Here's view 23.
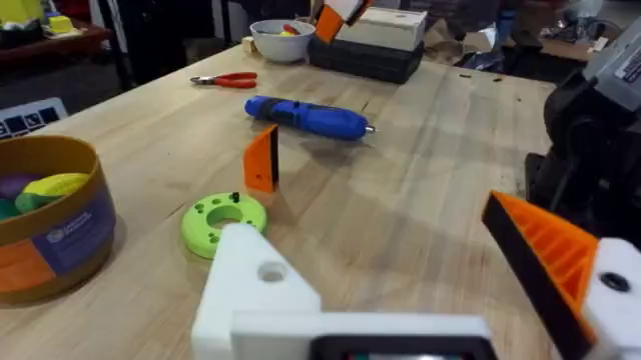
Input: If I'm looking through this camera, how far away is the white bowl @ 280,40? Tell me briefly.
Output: Depth: 792 mm.
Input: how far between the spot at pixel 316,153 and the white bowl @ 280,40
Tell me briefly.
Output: Somewhere around 375 mm.
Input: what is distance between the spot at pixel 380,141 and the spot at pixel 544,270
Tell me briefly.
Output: About 434 mm apart.
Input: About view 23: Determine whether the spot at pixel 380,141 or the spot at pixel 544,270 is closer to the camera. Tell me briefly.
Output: Going with the spot at pixel 544,270.
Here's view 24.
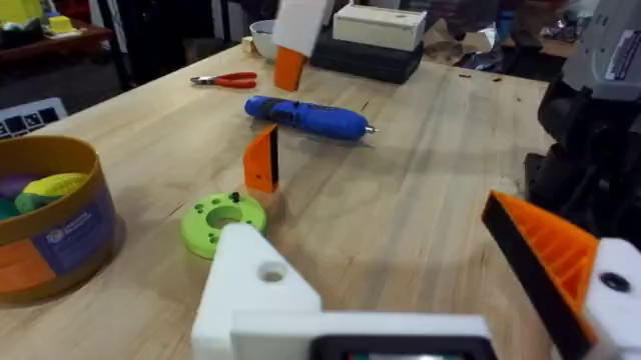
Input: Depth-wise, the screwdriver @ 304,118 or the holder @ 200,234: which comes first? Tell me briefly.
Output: Closer: the holder
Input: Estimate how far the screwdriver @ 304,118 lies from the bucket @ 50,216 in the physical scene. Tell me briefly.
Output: About 364 mm apart.
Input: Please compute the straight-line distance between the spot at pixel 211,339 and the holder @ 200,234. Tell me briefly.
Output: 277 mm or so.
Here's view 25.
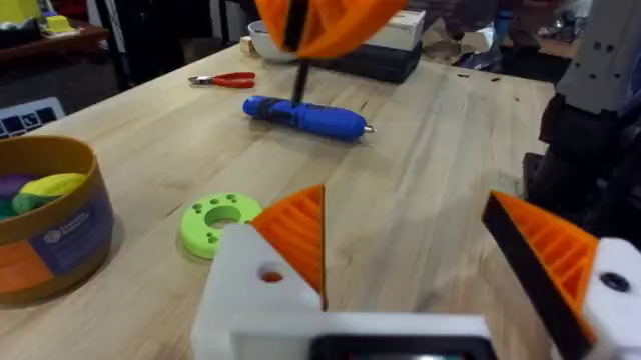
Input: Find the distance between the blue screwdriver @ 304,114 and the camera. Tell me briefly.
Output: 565 mm, roughly.
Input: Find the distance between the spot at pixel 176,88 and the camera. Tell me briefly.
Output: Roughly 710 mm from the viewpoint.
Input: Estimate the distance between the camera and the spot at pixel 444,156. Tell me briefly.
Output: 549 mm from the camera.
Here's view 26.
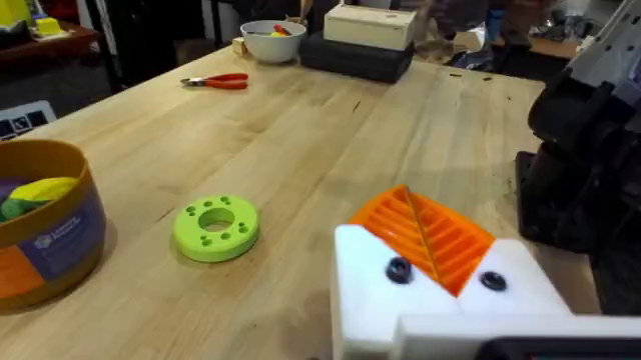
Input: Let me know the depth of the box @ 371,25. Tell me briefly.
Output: 770 mm.
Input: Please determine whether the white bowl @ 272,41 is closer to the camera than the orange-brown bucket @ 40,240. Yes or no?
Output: No
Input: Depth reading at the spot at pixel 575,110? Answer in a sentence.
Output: It's about 358 mm away.
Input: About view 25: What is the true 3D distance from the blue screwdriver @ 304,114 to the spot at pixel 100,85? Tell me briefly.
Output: Roughly 2862 mm.
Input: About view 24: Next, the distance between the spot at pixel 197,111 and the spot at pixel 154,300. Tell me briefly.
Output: Roughly 391 mm in a straight line.
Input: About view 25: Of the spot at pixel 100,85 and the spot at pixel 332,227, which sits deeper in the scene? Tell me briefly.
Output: Probably the spot at pixel 100,85.
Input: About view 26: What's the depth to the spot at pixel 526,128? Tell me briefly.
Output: Close to 640 mm.
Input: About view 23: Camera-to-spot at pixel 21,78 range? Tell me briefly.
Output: Close to 2863 mm.
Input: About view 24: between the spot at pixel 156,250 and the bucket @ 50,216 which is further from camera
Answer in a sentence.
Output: It's the spot at pixel 156,250.
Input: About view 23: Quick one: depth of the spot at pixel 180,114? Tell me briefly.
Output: Approximately 625 mm.
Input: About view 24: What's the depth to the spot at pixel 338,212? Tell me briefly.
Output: Close to 435 mm.
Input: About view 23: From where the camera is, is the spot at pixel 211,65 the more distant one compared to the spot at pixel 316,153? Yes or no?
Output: Yes
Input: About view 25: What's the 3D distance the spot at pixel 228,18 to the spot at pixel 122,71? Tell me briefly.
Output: 892 mm
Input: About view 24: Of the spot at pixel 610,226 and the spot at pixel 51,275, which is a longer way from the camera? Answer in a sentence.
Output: The spot at pixel 610,226 is more distant.
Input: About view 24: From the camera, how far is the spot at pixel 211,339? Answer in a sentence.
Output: That's 103 mm.
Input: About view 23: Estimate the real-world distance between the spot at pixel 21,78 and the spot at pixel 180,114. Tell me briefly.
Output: Somewhere around 3142 mm.
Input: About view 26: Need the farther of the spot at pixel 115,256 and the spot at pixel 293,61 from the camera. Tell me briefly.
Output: Probably the spot at pixel 293,61.
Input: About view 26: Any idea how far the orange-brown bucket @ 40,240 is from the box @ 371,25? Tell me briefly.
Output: Around 699 mm.
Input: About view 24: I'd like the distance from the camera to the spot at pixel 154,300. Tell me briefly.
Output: Somewhere near 325 mm.
